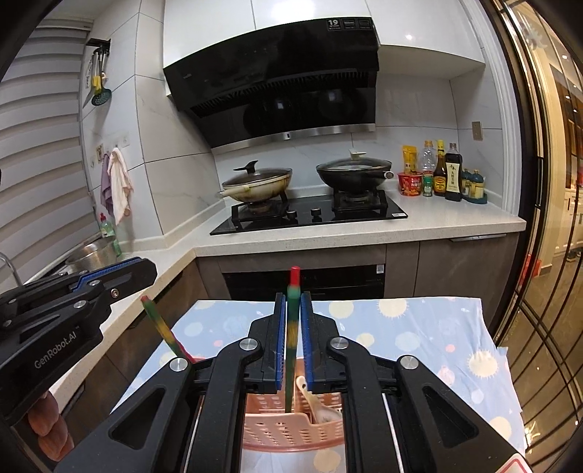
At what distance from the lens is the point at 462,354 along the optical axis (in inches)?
10.85

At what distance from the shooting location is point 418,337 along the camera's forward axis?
342mm

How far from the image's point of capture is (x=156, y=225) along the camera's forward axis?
781mm

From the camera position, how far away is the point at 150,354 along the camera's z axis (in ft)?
1.662

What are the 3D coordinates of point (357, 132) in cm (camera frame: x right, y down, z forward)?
(33.7, -58.6, 104.3)

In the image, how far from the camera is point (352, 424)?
0.045 m

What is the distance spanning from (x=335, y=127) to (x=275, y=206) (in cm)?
49.8

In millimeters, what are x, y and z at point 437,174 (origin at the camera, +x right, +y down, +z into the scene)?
(692, -338, 887)

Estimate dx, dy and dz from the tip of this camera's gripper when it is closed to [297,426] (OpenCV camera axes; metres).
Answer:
(0.003, 0.135, 0.033)

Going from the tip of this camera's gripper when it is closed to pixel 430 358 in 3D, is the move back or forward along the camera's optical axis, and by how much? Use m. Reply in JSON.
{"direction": "forward", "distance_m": 0.166}

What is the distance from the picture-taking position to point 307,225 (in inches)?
30.90

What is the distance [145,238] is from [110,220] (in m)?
0.226

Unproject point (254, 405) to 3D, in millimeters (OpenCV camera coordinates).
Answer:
(-50, 208, 235)

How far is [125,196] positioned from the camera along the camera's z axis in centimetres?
72.4

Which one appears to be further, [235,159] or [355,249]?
[235,159]

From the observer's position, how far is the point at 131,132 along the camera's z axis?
628 mm

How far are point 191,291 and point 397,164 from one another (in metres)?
1.160

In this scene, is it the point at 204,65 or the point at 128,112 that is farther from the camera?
the point at 204,65

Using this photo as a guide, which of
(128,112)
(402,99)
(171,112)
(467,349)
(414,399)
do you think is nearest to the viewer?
(414,399)

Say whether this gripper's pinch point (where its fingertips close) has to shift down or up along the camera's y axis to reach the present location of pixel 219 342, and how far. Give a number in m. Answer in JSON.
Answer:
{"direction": "down", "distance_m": 0.160}

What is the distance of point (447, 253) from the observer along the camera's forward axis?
64.7 centimetres

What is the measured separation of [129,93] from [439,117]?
4.943 ft

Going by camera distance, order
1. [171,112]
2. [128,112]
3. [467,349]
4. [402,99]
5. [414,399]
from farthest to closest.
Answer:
1. [402,99]
2. [171,112]
3. [128,112]
4. [467,349]
5. [414,399]

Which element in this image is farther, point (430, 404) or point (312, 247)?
point (312, 247)

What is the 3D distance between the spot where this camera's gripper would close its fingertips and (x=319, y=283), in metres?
0.659

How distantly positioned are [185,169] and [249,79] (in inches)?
19.79

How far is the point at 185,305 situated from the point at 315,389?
2.533 feet
